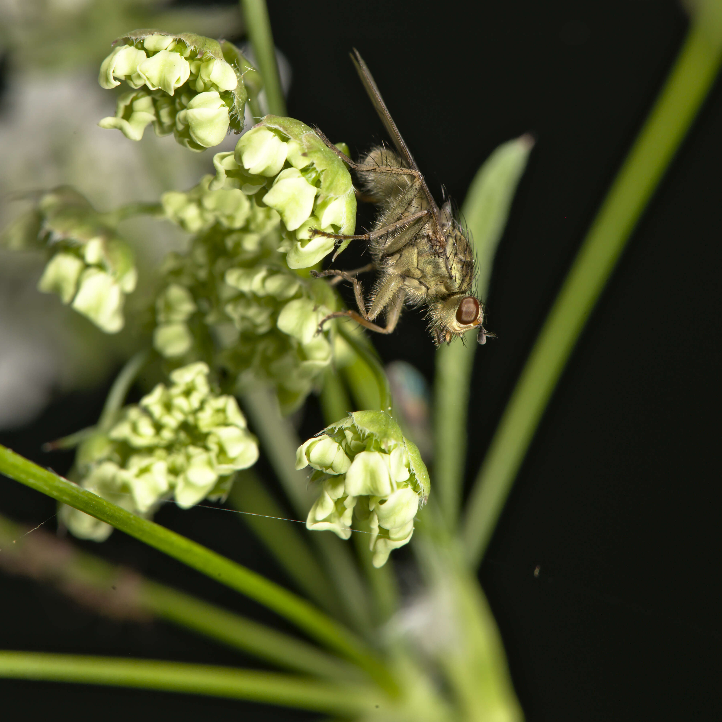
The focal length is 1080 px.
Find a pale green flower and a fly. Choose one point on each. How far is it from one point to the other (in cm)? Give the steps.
Pale green flower: at (166, 449), depth ≈ 3.5 cm
Fly: at (408, 243), depth ≈ 3.6 cm
Offset in the image plane ≈ 1.0 cm
Depth offset = 3.6 − 3.5 = 0.1 cm
Distance = √(offset in the image plane² + depth offset²) = √(1.0² + 0.1²) = 1.0 cm
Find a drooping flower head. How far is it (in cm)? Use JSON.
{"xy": [367, 480], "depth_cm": 3.1}
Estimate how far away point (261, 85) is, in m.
0.034
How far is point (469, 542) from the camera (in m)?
0.051
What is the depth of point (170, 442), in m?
0.035
